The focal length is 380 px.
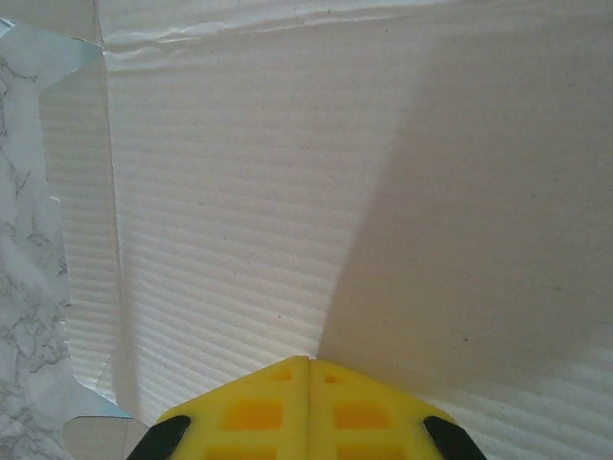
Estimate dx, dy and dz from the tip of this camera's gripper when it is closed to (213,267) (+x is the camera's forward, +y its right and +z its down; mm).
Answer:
(13, -27, -26)

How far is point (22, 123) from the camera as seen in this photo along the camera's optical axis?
14.3cm

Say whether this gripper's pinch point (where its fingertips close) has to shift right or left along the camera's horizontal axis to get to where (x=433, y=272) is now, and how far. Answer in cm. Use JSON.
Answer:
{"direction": "right", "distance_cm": 2.5}

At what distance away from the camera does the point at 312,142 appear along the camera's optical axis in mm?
84

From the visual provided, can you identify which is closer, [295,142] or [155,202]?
[295,142]

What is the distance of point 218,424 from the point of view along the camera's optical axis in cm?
6.3

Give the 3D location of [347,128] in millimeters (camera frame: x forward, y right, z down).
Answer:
(79, 9, -22)

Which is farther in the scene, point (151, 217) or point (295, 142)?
point (151, 217)

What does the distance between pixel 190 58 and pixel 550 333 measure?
0.332 feet

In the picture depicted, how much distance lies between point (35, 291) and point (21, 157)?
0.191 ft

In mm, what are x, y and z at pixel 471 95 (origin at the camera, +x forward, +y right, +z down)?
(66, 29, -24)

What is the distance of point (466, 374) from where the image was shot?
7.6 cm

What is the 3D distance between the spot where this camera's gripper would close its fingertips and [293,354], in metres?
0.008

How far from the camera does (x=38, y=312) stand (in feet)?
0.55

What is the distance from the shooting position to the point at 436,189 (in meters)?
0.07

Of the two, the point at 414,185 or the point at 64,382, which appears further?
the point at 64,382

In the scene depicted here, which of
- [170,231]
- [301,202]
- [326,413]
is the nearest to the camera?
[326,413]

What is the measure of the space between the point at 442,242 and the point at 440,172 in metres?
0.01

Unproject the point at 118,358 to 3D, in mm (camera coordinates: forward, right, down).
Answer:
(141, -71, 47)

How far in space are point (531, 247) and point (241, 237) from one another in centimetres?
6.5

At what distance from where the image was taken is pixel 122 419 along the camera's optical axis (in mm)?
146

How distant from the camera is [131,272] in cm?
12.6

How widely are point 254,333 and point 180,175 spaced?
48 millimetres

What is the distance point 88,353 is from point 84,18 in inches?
4.78

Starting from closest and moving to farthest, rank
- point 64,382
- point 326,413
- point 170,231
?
point 326,413 → point 170,231 → point 64,382

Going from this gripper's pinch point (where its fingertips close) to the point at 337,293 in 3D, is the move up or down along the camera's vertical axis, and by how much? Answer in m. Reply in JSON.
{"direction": "up", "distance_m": 0.022}

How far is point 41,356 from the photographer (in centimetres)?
17.4
